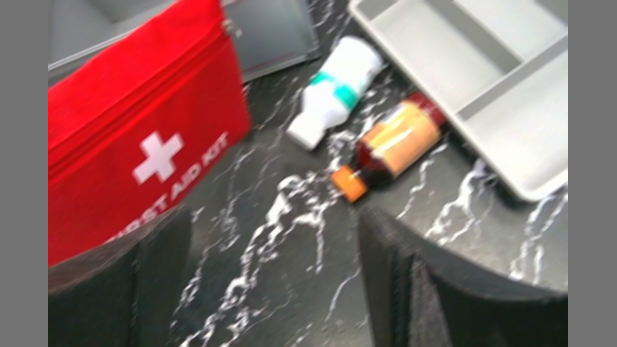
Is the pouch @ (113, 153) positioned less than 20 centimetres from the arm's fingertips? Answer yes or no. Yes
